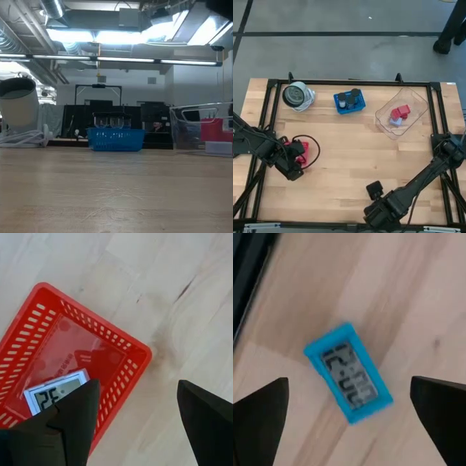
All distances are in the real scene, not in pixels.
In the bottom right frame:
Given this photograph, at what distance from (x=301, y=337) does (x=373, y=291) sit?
0.185 feet

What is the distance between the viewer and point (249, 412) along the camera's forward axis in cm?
6.8

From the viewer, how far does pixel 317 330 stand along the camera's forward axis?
156 millimetres

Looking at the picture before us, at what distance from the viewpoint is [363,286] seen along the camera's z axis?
0.501 ft

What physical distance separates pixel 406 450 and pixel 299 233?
6.90 inches

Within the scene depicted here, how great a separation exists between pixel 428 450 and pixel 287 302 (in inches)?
6.17

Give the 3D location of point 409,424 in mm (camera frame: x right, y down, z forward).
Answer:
(46, 57, 182)

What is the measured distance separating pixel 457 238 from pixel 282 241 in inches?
4.35

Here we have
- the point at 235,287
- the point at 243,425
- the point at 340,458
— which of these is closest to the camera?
the point at 243,425

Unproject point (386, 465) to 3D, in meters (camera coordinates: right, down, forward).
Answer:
(0.029, 0.093, 0.189)

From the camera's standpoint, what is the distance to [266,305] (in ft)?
0.487

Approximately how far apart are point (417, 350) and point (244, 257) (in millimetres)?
129

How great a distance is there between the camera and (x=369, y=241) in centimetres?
14.7

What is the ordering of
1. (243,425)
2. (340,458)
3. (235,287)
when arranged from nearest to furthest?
(243,425) < (235,287) < (340,458)

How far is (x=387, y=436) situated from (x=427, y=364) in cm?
6.4

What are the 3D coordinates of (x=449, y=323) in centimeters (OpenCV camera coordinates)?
(6.9, -1.8, 16.6)

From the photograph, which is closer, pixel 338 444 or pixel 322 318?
pixel 322 318

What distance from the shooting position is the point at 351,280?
151 mm

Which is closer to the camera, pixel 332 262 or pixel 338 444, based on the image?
pixel 332 262

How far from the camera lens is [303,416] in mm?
171

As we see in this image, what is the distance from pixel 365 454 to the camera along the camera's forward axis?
184mm

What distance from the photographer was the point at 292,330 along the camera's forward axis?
0.507 feet

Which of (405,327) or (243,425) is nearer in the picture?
(243,425)
